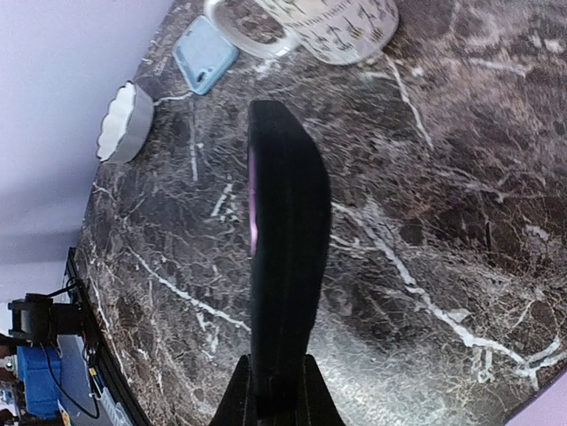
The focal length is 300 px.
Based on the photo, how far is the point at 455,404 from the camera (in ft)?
0.450

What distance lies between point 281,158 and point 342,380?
193 mm

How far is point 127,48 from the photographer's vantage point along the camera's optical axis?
54.5cm

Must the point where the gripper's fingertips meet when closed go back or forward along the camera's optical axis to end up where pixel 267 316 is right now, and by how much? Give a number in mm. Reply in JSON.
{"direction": "back", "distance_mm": 43}

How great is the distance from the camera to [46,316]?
403 millimetres

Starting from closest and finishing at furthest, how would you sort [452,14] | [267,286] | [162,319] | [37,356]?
[267,286]
[452,14]
[162,319]
[37,356]

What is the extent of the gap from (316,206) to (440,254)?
6.10 inches

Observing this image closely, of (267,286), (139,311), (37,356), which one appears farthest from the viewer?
(37,356)

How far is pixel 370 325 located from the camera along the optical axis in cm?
18.4

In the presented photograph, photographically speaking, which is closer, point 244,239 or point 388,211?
point 388,211

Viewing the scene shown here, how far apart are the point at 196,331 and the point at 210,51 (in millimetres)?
339

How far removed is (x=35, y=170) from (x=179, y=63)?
41.6 cm

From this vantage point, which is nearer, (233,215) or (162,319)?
(233,215)

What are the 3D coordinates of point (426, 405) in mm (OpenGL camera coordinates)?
(95, -120, -148)

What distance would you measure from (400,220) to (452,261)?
4.3 centimetres

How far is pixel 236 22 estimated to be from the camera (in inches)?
13.42

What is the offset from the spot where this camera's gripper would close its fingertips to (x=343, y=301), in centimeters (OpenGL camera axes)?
(4.6, -0.8, -10.6)

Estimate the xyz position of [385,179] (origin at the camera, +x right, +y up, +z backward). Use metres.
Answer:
(0.075, 0.023, -0.195)

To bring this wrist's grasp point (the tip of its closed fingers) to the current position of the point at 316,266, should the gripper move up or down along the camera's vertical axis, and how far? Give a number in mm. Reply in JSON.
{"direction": "up", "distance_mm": 44}

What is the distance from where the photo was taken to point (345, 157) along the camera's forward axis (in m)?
0.217

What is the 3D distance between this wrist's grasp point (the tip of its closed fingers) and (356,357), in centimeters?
11.6

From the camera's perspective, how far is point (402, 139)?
191 mm

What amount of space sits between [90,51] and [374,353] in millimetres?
700

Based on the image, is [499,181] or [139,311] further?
[139,311]

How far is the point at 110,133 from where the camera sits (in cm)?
46.4

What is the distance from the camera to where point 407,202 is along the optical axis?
0.602 feet

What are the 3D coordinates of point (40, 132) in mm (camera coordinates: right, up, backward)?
(-490, 169, -487)
